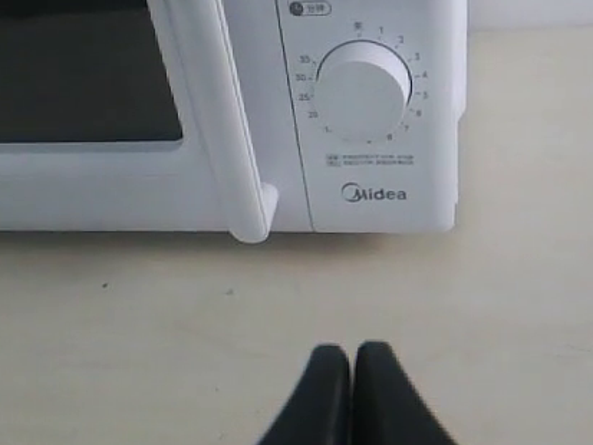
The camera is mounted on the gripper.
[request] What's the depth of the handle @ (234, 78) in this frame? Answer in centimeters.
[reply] 34.1cm
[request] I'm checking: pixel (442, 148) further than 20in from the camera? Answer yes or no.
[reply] No
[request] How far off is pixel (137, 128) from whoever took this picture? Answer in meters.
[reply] 0.399m
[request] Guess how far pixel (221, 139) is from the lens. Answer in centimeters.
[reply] 35.8cm
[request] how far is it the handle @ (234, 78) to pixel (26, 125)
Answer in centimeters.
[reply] 14.5cm
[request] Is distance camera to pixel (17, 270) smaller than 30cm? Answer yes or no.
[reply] No
